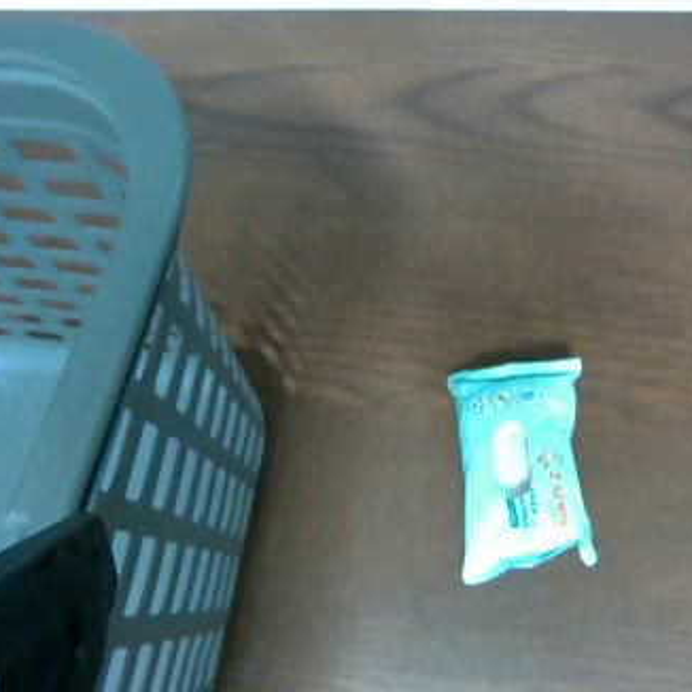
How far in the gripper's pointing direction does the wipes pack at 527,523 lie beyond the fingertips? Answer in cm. Something like 22.9 cm.
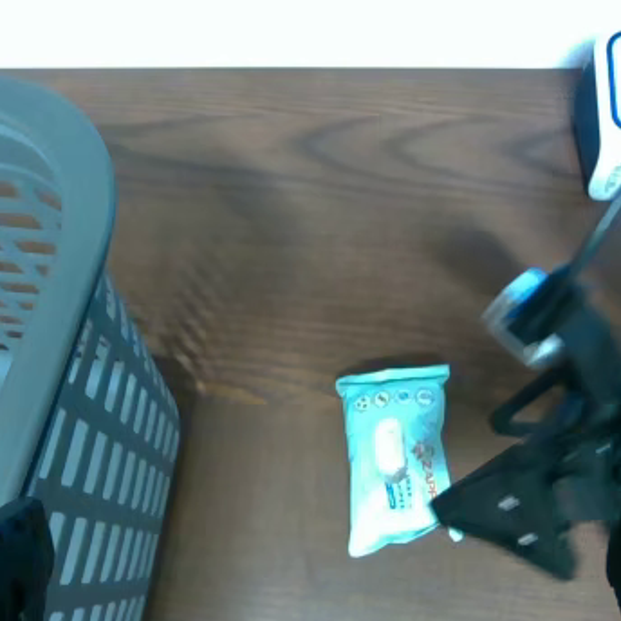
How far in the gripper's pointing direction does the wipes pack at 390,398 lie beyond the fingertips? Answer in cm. Something like 28.6 cm.
